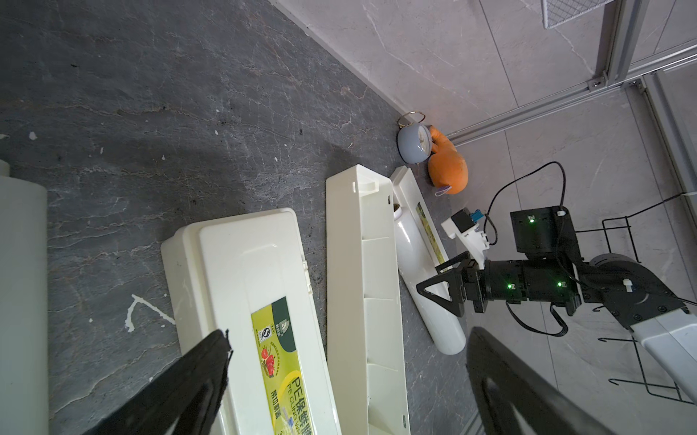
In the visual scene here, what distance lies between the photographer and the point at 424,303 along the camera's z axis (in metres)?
0.477

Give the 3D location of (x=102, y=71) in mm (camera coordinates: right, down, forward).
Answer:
(-201, -104, 199)

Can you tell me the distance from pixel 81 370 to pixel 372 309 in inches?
11.40

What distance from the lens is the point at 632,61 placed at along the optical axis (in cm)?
55.7

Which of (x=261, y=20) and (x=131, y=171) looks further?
(x=261, y=20)

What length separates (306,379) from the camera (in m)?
0.188

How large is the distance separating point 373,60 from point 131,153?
0.455 metres

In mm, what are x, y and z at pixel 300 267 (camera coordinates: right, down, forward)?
(-39, 46, 201)

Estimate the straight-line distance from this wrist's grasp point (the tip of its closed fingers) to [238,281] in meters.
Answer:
0.099

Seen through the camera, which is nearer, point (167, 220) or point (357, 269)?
point (167, 220)

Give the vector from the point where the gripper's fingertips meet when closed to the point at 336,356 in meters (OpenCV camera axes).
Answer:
(-0.014, 0.118, 0.200)

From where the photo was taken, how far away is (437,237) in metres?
0.561

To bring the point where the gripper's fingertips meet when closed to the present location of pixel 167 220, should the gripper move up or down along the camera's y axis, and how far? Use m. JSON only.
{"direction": "up", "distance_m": 0.040}

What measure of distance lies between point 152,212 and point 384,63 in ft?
1.613

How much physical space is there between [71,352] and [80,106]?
166 mm

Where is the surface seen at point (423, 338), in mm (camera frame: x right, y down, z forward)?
(156, 251, 500)

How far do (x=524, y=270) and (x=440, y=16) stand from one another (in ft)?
1.369

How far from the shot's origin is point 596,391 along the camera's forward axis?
1.834 feet

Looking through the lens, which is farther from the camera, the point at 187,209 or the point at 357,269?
the point at 357,269

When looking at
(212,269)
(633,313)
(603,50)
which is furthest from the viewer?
(603,50)

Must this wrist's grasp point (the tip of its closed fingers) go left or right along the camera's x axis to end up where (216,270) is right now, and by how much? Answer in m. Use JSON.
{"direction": "left", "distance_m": 0.083}

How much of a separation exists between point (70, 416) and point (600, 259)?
1.685ft

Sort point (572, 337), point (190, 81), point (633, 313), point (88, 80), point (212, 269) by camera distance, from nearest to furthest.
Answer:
point (212, 269) → point (88, 80) → point (190, 81) → point (633, 313) → point (572, 337)

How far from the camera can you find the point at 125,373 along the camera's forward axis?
0.177 meters

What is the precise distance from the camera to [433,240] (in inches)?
21.31

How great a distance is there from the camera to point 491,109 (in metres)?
0.704

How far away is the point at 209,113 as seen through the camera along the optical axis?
258mm
